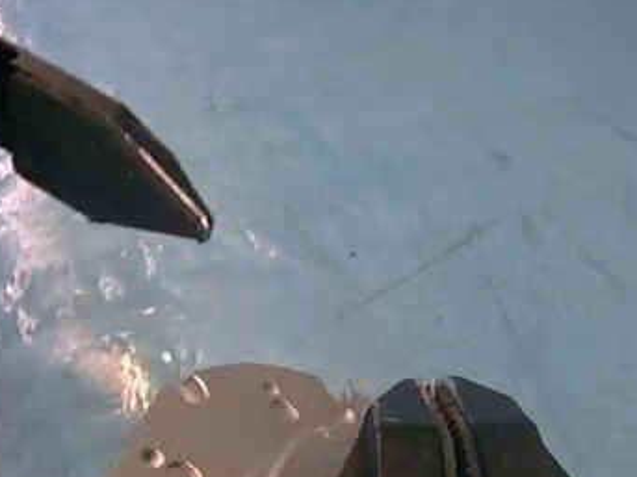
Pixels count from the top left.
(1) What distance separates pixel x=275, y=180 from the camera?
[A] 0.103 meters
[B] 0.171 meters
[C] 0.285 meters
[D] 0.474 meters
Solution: [C] 0.285 meters
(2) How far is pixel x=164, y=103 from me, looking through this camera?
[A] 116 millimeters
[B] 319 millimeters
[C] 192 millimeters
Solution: [B] 319 millimeters
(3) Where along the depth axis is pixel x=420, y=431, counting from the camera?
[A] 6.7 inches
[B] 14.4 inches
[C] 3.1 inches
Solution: [C] 3.1 inches
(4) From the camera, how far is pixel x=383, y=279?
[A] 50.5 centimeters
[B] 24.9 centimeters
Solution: [B] 24.9 centimeters
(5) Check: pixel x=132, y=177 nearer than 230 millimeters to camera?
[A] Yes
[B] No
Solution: [A] Yes
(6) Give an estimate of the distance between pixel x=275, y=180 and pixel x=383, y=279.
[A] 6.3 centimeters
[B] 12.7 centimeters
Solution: [A] 6.3 centimeters
